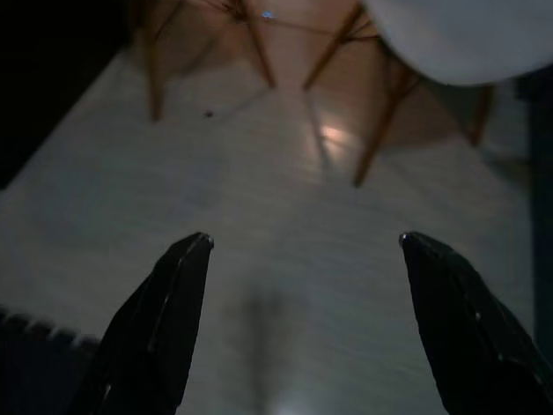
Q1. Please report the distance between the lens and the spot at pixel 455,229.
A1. 0.850 metres

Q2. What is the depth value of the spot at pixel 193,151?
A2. 0.942 metres

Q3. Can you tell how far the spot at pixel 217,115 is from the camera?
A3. 0.995 metres

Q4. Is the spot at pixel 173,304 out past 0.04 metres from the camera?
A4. yes

